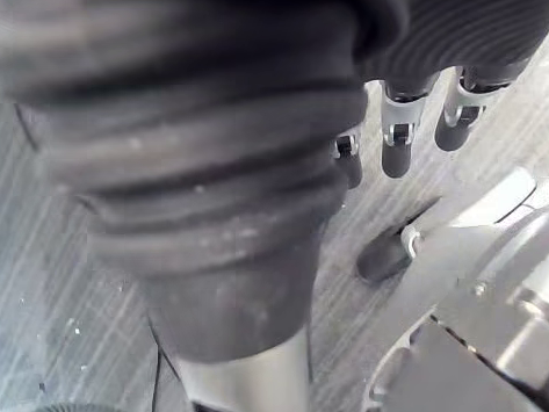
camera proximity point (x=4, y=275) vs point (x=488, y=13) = point (x=488, y=13)
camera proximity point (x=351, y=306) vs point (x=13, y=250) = point (x=351, y=306)
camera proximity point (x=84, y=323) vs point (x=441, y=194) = point (x=441, y=194)
